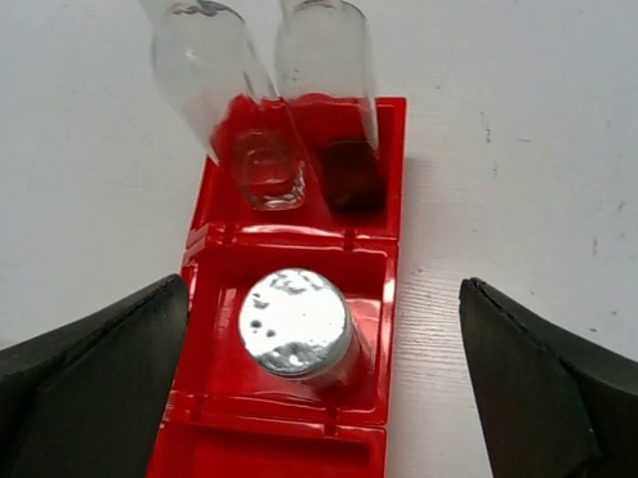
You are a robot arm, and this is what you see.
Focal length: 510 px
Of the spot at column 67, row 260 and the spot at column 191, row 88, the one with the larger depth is the spot at column 67, row 260.
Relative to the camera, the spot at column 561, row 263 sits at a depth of 398mm.
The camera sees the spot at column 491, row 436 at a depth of 116mm.
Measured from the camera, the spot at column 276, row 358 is 260mm away.
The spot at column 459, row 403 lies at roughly 375mm from the camera.
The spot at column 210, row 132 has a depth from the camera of 335mm.
